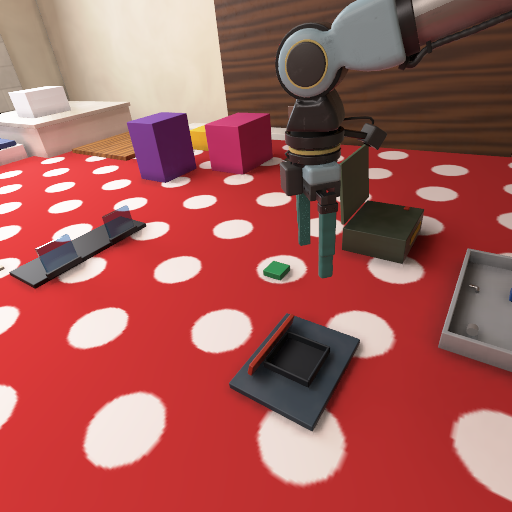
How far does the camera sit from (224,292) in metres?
0.743

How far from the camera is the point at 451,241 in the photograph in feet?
2.727

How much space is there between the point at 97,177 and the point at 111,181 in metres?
0.109

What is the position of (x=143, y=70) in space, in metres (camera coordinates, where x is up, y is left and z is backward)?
(1.321, 0.801, -2.512)

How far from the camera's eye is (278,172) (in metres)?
1.346

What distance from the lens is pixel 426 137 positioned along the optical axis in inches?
62.38

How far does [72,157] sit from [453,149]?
1.835 metres

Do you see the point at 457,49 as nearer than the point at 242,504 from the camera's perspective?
No

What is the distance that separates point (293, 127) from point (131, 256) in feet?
2.108

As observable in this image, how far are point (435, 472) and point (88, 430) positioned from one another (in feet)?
1.500

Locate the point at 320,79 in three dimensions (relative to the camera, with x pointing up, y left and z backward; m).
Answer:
(0.178, -0.065, -0.355)

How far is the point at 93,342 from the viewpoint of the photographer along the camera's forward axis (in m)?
0.651

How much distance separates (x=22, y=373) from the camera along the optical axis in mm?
603

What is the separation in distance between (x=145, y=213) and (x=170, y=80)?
1.692m

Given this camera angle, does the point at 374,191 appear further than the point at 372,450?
Yes

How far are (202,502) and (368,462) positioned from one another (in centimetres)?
20.4

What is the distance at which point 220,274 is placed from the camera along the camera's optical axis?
2.629 ft

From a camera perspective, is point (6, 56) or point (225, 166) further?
point (6, 56)

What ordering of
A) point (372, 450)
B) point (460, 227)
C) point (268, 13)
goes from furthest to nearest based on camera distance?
point (268, 13), point (460, 227), point (372, 450)

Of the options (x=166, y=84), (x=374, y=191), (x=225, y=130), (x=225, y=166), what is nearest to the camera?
(x=374, y=191)

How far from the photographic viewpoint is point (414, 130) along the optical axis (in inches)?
62.89

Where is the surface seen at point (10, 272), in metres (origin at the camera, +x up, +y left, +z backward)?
(-0.041, 0.605, -0.869)

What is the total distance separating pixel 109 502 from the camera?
1.374 ft
